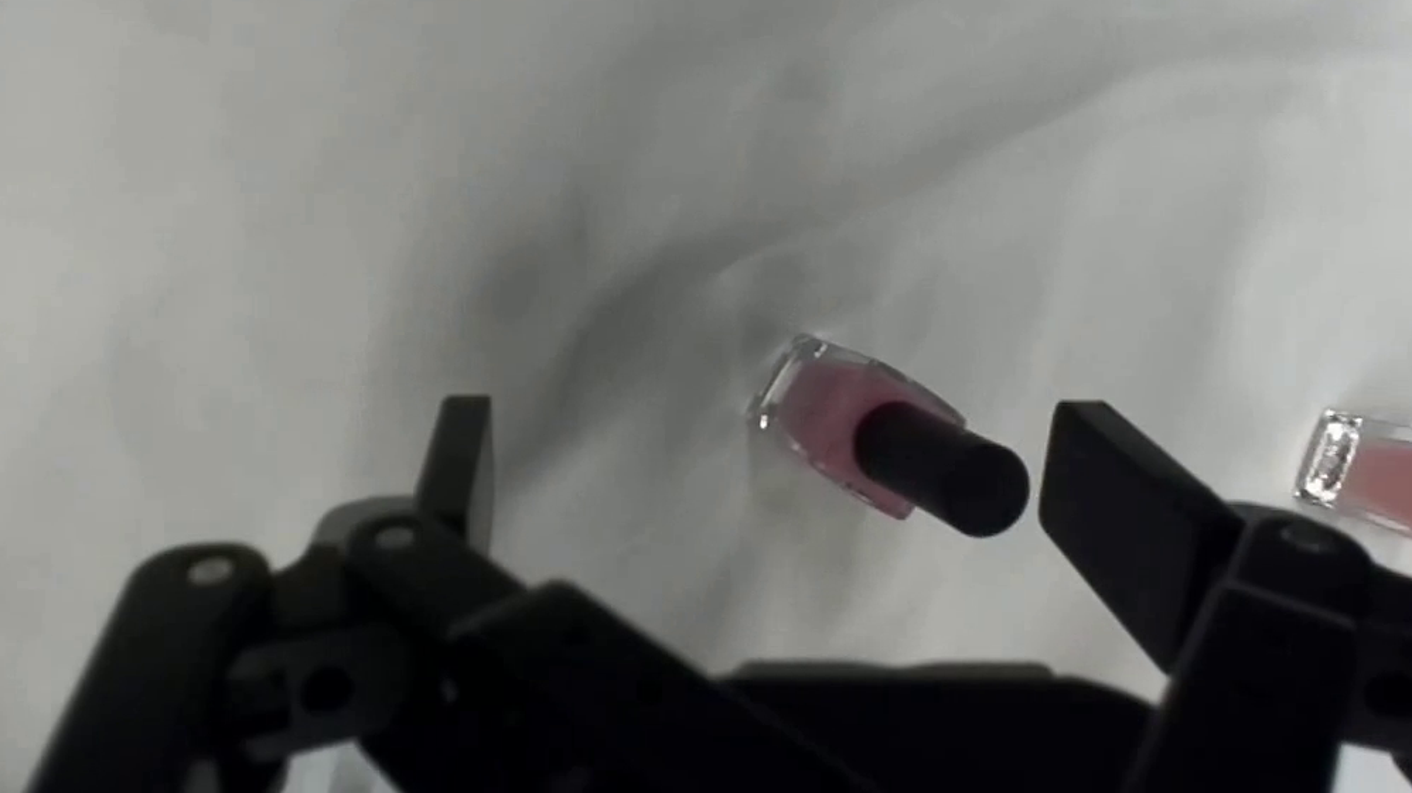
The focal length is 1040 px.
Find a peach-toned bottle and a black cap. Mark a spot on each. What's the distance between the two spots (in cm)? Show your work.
Peach-toned bottle: at (1397, 481), depth ≈ 26.0 cm
Black cap: at (950, 471), depth ≈ 18.7 cm
Difference across the image ≈ 13.9 cm
Depth difference = 26.0 - 18.7 = 7.3 cm
Straight-line distance = sqrt(difference across the image^2 + depth difference^2) = sqrt(13.9^2 + 7.3^2) = 15.7 cm
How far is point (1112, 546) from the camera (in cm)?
14.1
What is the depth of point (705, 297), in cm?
25.4
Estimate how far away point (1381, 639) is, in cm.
11.0
